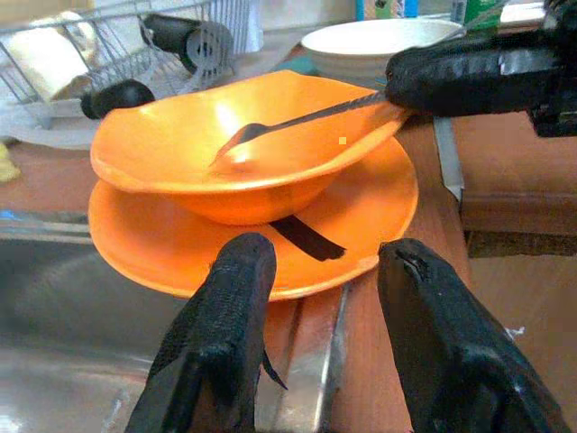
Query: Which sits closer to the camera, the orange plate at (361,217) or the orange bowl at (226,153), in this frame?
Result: The orange plate.
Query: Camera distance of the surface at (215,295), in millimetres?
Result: Approx. 69 mm.
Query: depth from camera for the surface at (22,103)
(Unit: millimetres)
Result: Approx. 479 mm.
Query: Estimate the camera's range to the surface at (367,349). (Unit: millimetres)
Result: Approx. 166 mm.
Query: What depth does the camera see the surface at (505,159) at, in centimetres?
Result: Approx. 28.3 cm.
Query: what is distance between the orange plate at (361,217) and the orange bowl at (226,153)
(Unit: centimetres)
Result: Approx. 11.5 cm.
